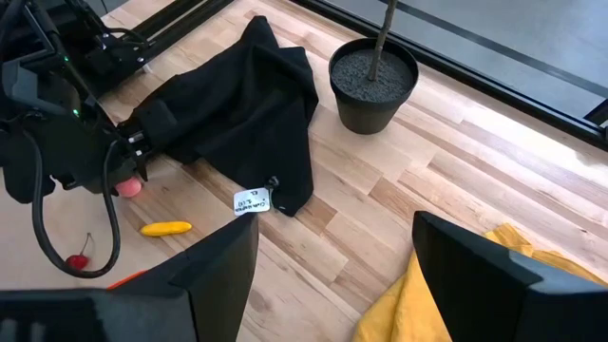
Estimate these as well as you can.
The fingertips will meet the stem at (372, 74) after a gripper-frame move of 8 cm to the right, 3 cm up and 34 cm forward.
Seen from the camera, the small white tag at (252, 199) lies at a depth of 43 cm.
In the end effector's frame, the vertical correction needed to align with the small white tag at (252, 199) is 13 cm down.
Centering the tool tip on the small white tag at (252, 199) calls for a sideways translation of 9 cm to the left.
